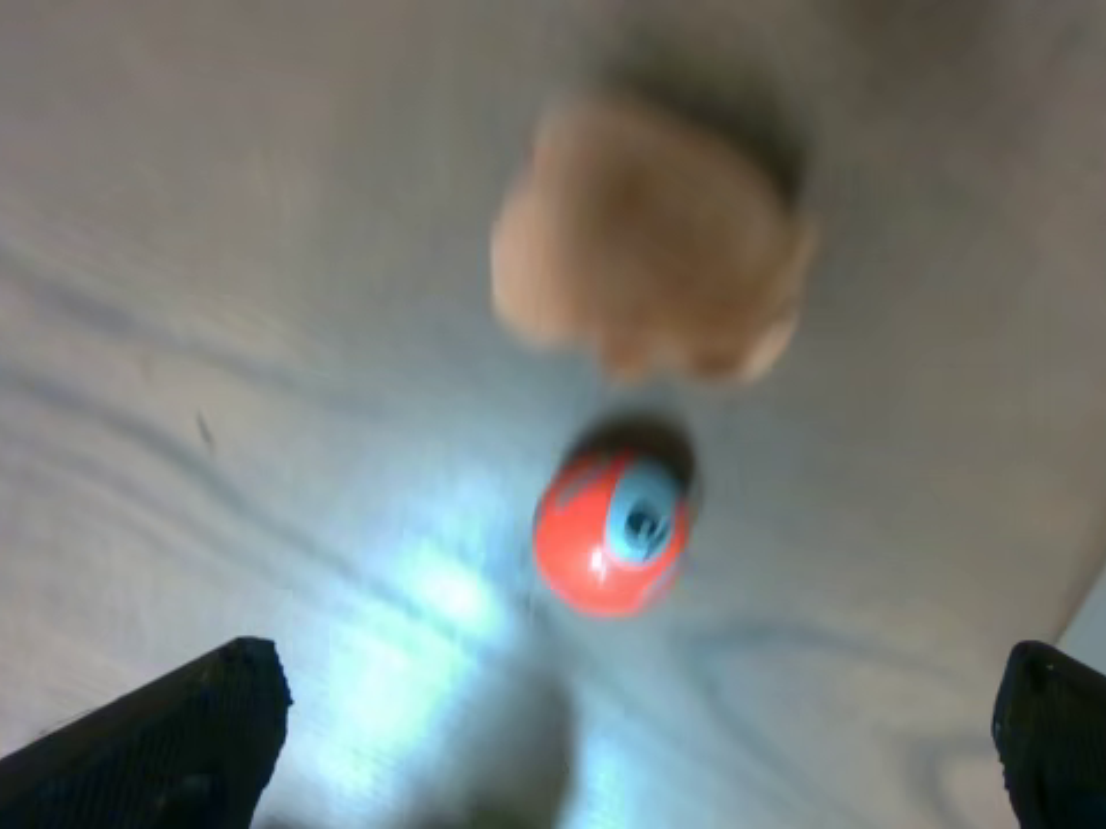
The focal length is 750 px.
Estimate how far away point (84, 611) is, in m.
0.319
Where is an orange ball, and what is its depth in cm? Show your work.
Pixel: (611, 528)
Opposite edges: (611, 454), (611, 615)
Span in the image = 615 − 454 = 161 px
Real span ≈ 5.8 cm
Distance = focal length × real span / span in the image = 750 × 5.8 / 161 = 27.0 cm
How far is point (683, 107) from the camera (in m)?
0.296
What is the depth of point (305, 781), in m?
0.329
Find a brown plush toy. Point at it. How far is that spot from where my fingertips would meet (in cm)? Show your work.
Where the fingertips would meet: pixel (621, 680), depth ≈ 9.5 cm
Brown plush toy: pixel (653, 242), depth ≈ 21.4 cm
Ahead = object depth − fingertip depth = 21.4 − 9.5 = 11.9 cm
Right of the fingertips ≈ 0.8 cm
Down from the fingertips ≈ -8.3 cm
Total distance = √(ahead² + right² + down²) = √(11.9² + 0.8² + (-8.3)²) = 14.5 cm
